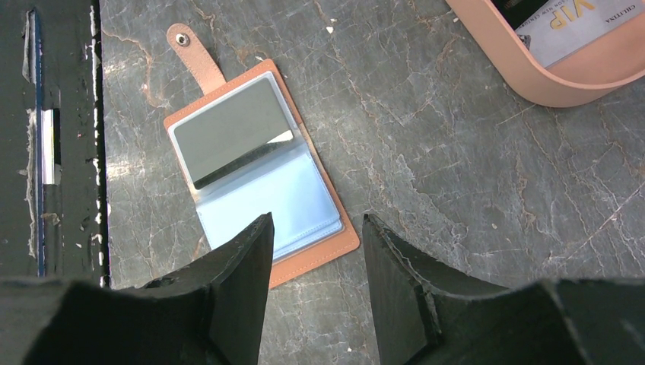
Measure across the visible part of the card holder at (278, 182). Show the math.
True span: about 21.1 cm
Edges: (181, 24), (299, 274)
Apparent span = sqrt((299 - 181)^2 + (274 - 24)^2) = 276 px
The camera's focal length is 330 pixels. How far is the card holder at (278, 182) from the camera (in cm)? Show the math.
Depth = focal length * true span / apparent span = 330 * 21.1 / 276 = 25.2 cm
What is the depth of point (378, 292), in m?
0.11
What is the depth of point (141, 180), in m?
0.27
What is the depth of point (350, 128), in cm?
24.2
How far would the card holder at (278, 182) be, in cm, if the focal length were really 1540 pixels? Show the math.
Depth = focal length * true span / apparent span = 1540 * 21.1 / 276 = 117.7 cm
